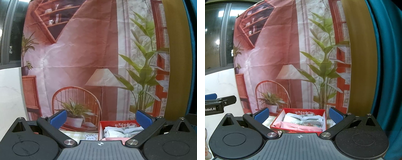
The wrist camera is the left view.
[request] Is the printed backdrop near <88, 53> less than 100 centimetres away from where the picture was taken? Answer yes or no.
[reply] Yes
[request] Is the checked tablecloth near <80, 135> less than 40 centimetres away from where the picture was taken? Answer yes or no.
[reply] No
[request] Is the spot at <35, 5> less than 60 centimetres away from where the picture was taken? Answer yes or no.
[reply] No
